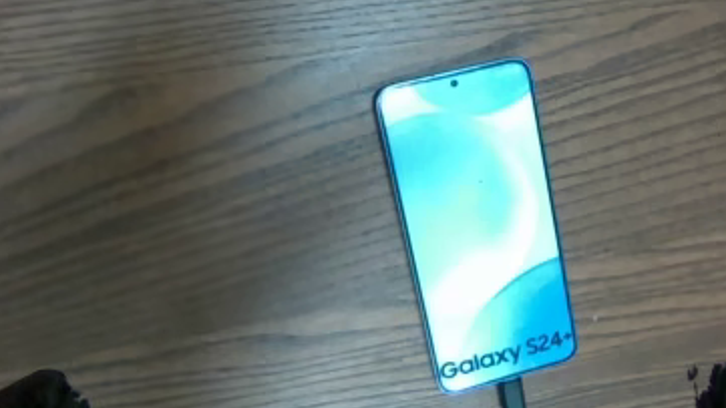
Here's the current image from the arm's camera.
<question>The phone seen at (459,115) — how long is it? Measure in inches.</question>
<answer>6.1 inches.</answer>
